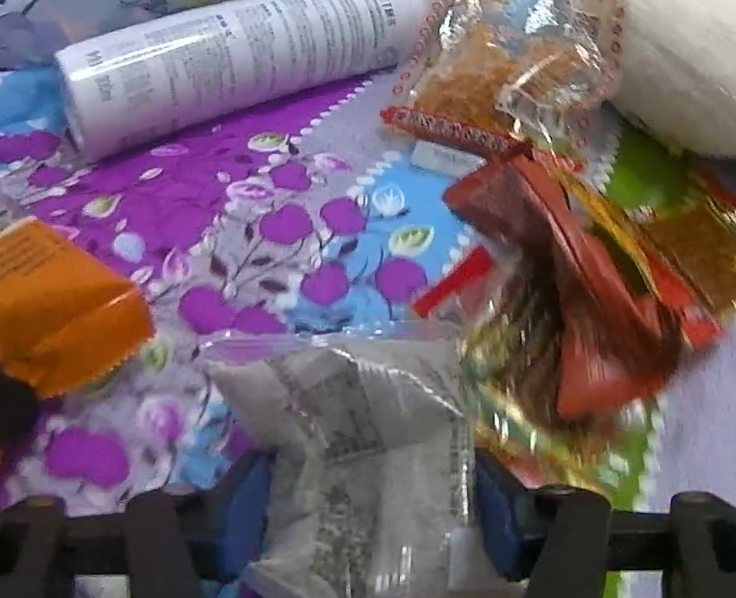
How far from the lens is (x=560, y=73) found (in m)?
0.28

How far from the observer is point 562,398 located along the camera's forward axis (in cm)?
19.9

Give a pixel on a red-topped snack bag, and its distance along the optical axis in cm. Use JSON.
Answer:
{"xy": [524, 45], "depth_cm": 28.3}

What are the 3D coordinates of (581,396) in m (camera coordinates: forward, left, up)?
(0.196, -0.070, -0.032)

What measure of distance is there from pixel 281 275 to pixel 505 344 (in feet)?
0.29

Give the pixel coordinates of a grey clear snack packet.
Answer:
(370, 457)

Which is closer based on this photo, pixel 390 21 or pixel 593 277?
pixel 593 277

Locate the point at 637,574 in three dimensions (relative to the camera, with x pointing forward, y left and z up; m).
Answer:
(0.160, -0.080, -0.081)

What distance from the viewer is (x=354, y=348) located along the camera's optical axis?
13.9 cm

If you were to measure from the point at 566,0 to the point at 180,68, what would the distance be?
0.20 metres

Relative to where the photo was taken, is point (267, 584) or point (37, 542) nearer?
point (37, 542)

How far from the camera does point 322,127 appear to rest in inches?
11.86

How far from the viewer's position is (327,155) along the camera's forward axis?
0.29 m

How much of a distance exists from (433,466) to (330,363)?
0.103 ft

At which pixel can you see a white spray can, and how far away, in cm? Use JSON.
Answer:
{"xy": [237, 53], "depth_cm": 27.9}

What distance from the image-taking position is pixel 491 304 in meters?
0.23

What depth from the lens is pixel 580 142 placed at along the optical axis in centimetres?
27.2

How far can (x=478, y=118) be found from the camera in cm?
27.7

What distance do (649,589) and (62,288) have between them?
7.59 inches

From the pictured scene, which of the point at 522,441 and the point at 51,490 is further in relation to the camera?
the point at 522,441

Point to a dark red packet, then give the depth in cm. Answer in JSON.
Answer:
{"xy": [575, 288], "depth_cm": 20.8}
